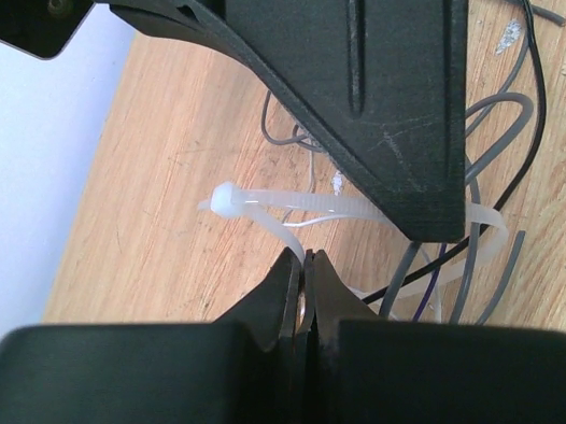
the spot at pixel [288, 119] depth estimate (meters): 0.301
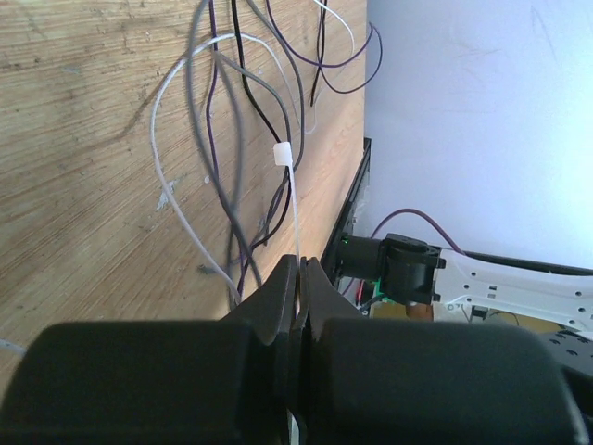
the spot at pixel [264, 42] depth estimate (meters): 0.243
